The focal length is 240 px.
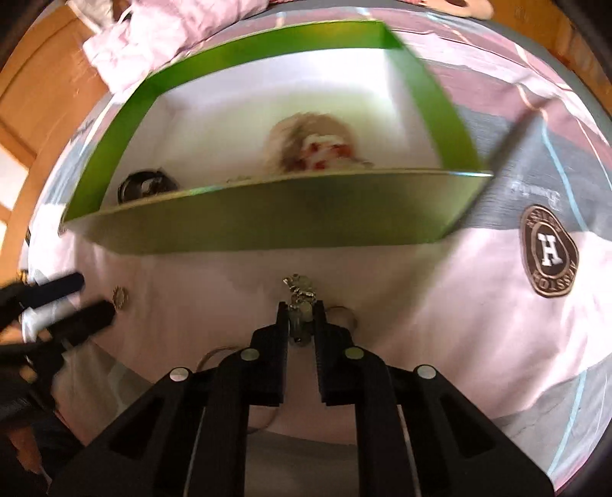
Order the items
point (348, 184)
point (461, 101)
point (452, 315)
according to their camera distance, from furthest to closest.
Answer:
point (461, 101) → point (452, 315) → point (348, 184)

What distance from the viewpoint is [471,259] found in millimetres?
124

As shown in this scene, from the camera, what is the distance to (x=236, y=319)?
0.140 meters

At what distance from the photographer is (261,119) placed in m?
0.201

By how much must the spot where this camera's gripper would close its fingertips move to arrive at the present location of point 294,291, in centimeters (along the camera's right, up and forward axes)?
(-0.6, 1.2, 0.3)

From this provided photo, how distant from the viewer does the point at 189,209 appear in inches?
3.93

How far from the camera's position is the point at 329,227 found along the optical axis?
0.384 ft

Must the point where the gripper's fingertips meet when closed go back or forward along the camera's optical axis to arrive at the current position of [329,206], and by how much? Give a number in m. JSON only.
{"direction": "back", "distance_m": 0.032}

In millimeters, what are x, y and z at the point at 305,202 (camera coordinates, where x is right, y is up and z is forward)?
(1, 19, 96)

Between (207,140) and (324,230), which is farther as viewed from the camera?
(207,140)

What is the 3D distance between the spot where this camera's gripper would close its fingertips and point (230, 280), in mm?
55

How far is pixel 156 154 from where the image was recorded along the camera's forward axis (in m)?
0.219

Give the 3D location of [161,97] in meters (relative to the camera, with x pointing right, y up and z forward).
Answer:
(-0.179, 0.192, 0.213)

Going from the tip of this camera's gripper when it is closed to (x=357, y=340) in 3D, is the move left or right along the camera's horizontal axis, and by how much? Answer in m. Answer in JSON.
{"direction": "right", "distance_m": 0.030}

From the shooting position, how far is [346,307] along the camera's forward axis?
0.131 m

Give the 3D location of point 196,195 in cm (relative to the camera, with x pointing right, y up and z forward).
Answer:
(-4.4, 2.2, 8.9)

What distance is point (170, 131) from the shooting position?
9.09 inches

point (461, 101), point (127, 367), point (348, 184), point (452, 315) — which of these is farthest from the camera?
point (461, 101)

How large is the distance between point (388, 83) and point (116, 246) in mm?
297

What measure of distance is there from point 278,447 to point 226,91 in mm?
339

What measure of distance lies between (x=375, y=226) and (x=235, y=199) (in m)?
0.068

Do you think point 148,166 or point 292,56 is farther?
point 148,166

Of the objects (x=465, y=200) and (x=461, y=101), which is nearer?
(x=465, y=200)

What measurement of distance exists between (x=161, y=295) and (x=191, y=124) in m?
0.195

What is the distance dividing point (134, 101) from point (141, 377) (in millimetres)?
278

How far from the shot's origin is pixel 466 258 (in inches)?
4.87

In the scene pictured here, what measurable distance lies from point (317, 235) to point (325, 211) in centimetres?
2.7
